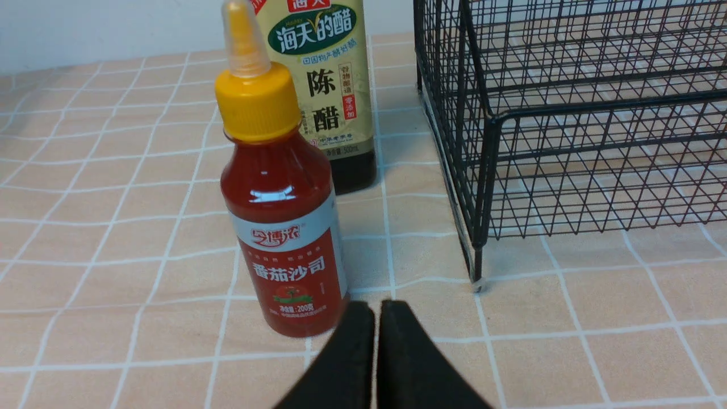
Relative to the spot at pixel (x=709, y=288), the spot at pixel (x=216, y=254) is further back by 4.9 centimetres.
The distance from the small red bottle at (x=281, y=216) to the gold-capped bottle at (x=330, y=85) is 11.8 centimetres.
In camera coordinates, the small red bottle at (x=281, y=216) has a depth of 22.0 centimetres.
A string stretched from the spot at pixel (x=468, y=245) to the spot at pixel (x=193, y=343) would measure 16.9 centimetres.
Depth-wise, the spot at pixel (x=76, y=162) exceeds the spot at pixel (x=292, y=277) by 17.4 centimetres.
